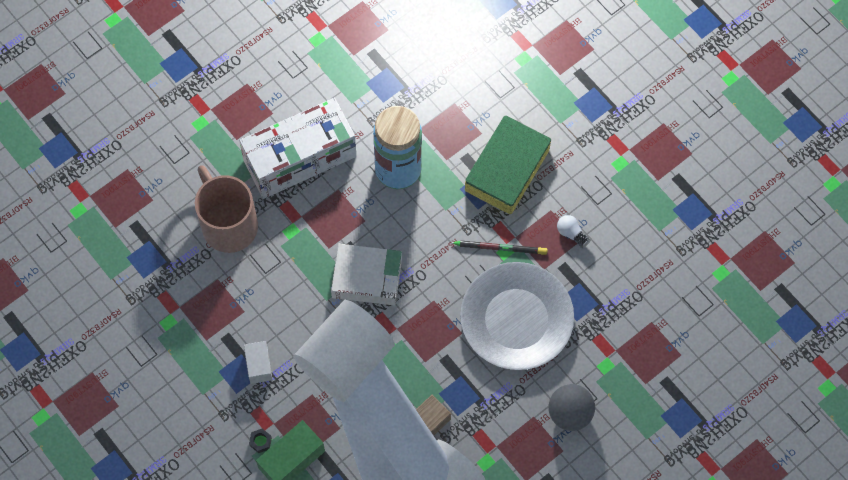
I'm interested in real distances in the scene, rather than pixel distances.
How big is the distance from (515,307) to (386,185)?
23.9 centimetres

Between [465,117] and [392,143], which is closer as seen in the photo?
[392,143]

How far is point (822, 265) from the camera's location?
2.39m

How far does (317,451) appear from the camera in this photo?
227.0cm

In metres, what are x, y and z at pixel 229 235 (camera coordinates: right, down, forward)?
(-0.249, -0.006, 2.334)

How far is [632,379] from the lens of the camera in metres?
2.33

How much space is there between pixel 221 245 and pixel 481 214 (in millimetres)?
345

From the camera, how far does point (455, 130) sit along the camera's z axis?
245.7 centimetres

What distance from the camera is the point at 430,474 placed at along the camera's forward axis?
70.89 inches

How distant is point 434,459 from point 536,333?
1.894 ft

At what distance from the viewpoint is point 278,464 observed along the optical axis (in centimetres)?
224.9

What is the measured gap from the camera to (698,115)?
8.093 feet

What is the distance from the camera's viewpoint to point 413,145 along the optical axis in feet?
7.59

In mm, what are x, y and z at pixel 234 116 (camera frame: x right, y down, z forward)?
(-256, -167, 2462)

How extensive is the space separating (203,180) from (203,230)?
0.244ft

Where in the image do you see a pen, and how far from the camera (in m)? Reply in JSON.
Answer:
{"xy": [501, 247], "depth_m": 2.389}
